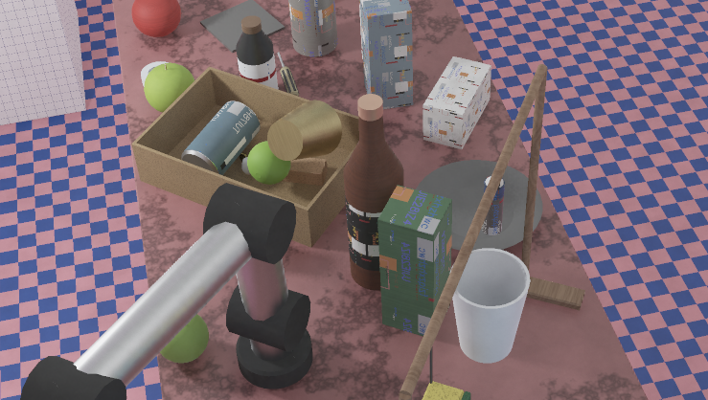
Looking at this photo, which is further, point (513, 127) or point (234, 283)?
point (234, 283)

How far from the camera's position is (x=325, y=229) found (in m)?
1.642

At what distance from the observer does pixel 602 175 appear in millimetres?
2689

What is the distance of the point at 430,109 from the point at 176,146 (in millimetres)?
395

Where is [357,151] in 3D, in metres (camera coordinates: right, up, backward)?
(0.005, 0.059, -1.420)

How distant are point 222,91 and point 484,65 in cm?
41.0

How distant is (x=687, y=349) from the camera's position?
2.325 metres

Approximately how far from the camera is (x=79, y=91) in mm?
2893

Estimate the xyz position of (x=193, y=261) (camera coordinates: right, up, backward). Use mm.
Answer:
(-172, -66, -1236)

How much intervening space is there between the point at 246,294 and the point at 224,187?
0.142m

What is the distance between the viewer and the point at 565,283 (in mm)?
1553

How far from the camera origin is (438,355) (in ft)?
4.849

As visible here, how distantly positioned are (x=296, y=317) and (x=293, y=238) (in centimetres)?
24.8

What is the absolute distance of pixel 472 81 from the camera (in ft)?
5.744

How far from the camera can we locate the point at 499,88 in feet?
9.607

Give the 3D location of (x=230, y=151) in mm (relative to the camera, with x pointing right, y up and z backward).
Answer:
(-182, 71, -1697)

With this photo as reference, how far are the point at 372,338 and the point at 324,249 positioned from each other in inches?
6.80

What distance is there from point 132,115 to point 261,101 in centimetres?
21.7

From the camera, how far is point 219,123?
5.598 feet
